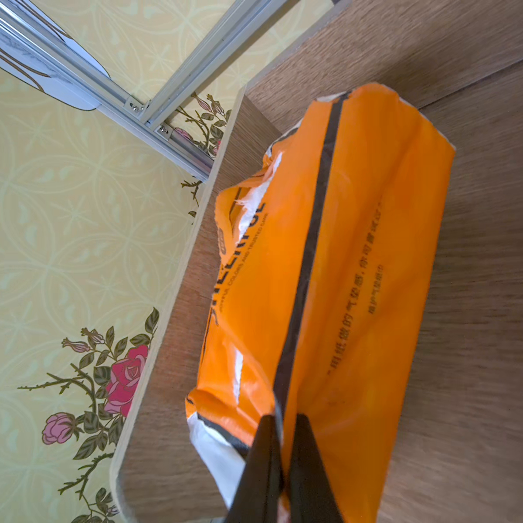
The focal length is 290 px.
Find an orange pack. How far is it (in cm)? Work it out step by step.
Location: (328, 225)
Endpoints: (281, 454), (352, 91)
Size in the image = √((352 − 281)² + (454 − 91)²) = 370 px
Physical size ≈ 11.1 cm
Depth = focal length × physical size ÷ size in the image = 290 × 11.1 ÷ 370 = 8.7 cm
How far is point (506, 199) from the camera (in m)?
0.141
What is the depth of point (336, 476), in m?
0.092
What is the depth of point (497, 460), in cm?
10.9
